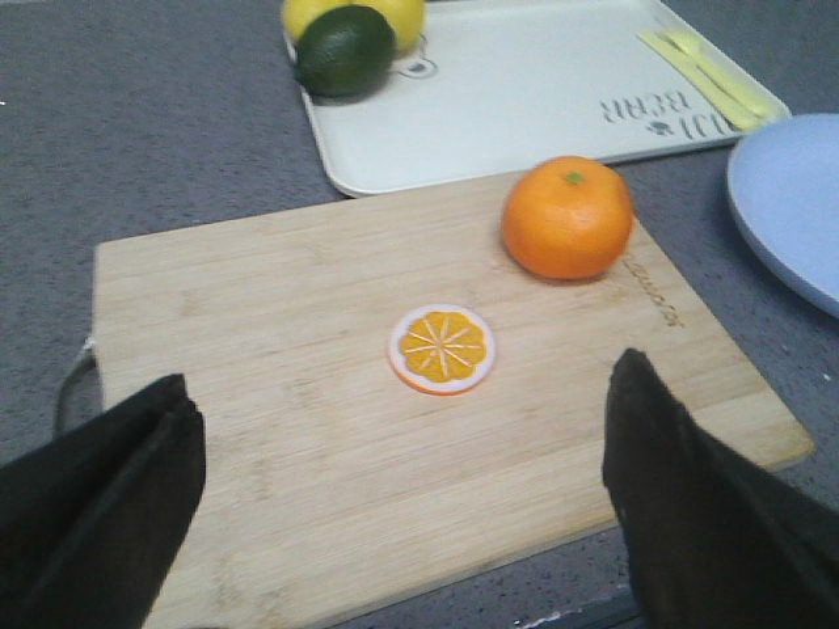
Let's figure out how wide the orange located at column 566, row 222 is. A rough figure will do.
Looks like 3 in.
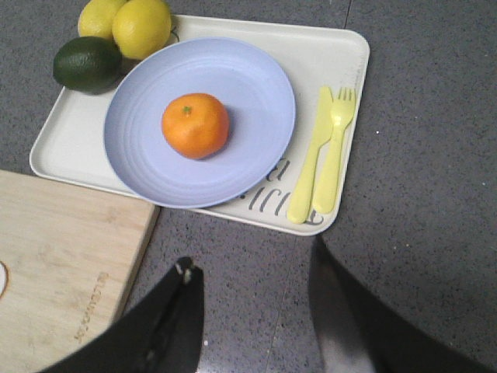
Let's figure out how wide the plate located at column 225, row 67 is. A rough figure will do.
Looks like 9 in.
